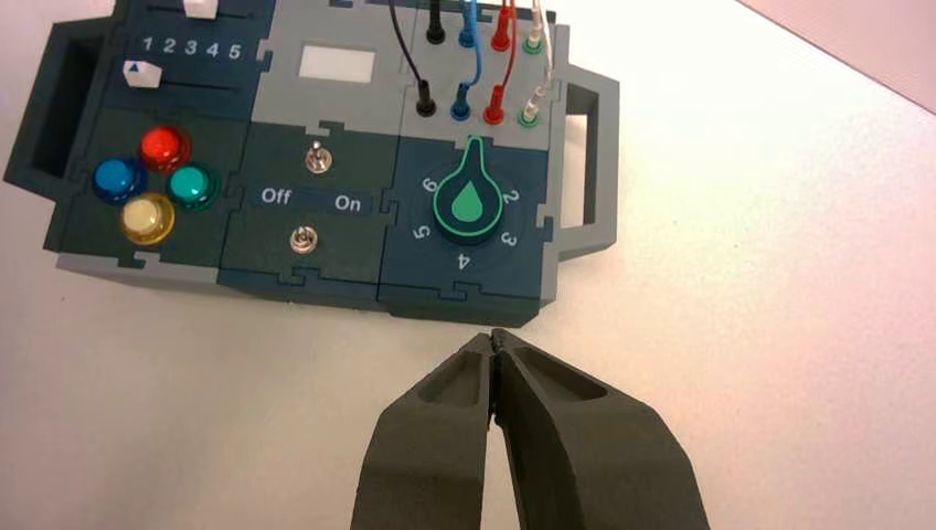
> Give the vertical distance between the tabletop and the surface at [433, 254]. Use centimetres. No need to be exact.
9 centimetres.
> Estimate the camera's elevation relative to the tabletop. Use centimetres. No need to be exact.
37 centimetres.
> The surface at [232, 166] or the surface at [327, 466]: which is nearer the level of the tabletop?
The surface at [327, 466].
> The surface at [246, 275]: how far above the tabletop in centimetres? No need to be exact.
9 centimetres.
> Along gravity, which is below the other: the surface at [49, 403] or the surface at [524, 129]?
The surface at [49, 403].
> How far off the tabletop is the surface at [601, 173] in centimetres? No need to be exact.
8 centimetres.
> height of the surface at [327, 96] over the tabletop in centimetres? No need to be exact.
9 centimetres.
